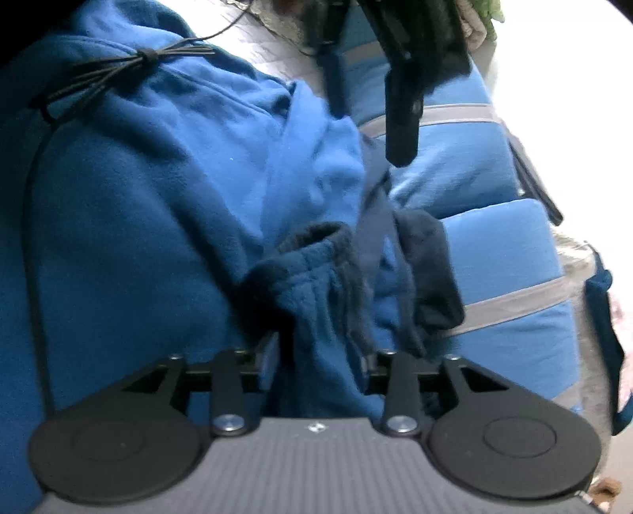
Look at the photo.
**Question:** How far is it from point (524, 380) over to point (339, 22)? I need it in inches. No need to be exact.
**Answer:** 21in.

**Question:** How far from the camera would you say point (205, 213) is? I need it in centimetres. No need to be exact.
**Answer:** 18cm.

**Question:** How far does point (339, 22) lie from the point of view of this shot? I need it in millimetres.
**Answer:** 144mm.

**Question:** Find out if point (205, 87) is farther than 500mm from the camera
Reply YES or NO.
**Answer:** NO.

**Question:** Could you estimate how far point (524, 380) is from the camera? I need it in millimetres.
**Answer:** 373mm.

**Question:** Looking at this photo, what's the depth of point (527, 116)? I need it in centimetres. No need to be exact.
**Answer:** 65cm.

